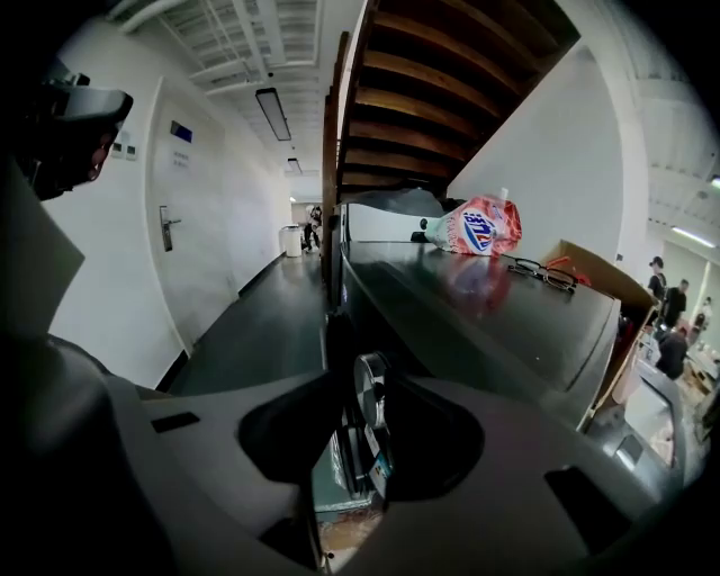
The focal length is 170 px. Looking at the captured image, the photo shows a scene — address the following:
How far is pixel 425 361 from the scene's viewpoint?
9.9 cm

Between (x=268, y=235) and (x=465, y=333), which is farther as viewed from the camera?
(x=268, y=235)

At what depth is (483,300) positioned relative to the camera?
0.147m

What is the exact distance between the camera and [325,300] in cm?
200.4

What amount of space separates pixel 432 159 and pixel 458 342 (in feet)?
6.576

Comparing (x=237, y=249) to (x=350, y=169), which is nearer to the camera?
(x=350, y=169)

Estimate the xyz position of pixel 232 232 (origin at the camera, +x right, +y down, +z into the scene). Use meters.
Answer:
(-1.670, -0.723, 1.837)

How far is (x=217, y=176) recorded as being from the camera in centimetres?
134.6

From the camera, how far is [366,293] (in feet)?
0.560

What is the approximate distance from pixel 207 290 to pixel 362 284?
1.906m

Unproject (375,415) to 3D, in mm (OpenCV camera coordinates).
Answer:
(11, 98, 112)

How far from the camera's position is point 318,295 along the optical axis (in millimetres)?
2152

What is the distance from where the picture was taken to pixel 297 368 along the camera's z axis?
1052 millimetres

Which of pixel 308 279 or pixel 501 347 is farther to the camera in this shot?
pixel 308 279

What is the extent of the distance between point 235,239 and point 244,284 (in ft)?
2.165

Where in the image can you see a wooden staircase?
(451, 79)

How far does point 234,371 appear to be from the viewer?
94.5cm

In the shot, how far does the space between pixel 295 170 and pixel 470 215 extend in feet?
14.919
